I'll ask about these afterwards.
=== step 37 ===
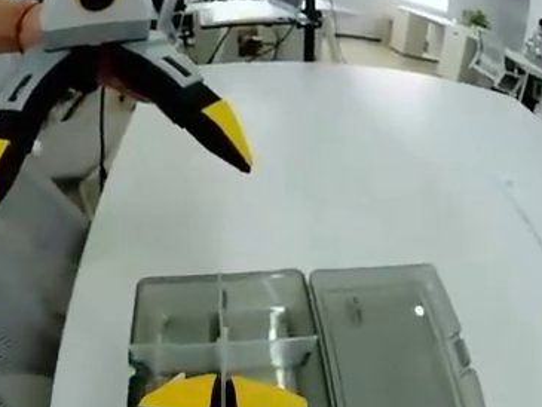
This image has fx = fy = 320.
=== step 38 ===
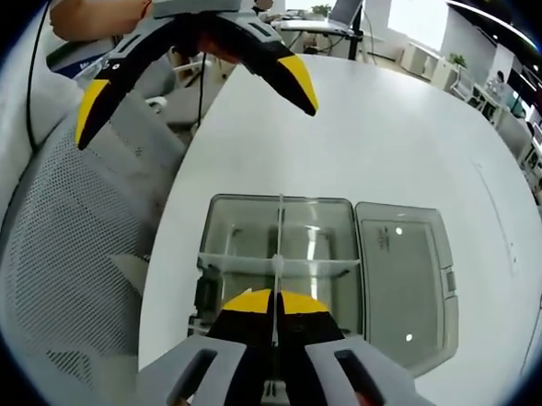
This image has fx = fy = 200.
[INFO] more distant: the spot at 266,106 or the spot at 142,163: the spot at 266,106
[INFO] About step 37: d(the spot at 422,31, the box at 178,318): 491.1 centimetres
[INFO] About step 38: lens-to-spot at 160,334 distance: 13.1 centimetres
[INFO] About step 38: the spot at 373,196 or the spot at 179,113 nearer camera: the spot at 373,196
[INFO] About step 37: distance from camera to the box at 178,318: 22.1 centimetres
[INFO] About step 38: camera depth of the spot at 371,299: 12.3 centimetres
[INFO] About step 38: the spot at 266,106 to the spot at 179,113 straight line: 88.6 centimetres
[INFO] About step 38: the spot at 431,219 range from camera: 15.4 centimetres
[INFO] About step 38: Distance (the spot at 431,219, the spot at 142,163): 33.8 centimetres
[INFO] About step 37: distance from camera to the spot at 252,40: 302.6 centimetres
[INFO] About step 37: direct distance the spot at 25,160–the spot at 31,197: 3.6 centimetres
